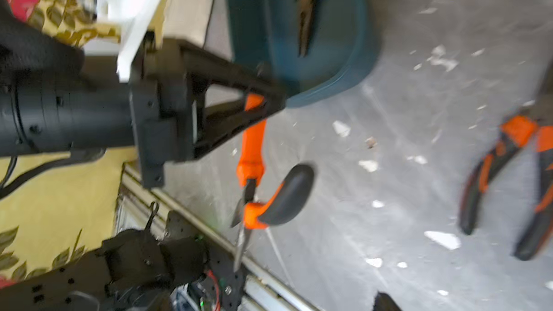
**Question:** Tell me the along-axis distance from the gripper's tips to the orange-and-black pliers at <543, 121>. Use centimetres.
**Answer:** 15.1 cm.

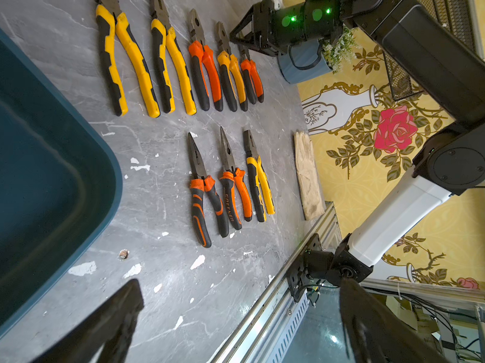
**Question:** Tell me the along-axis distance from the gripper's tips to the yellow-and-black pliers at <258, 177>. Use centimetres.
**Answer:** 31.1 cm.

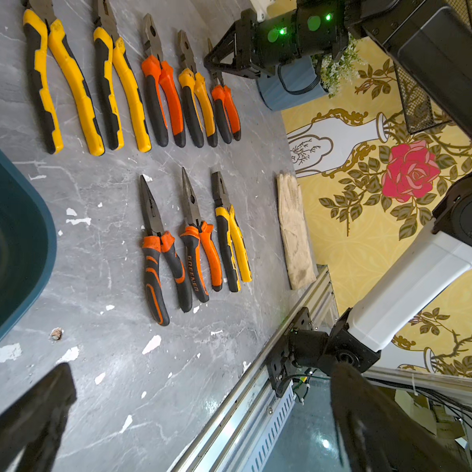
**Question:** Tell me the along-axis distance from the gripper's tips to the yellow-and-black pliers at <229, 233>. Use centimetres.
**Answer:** 29.7 cm.

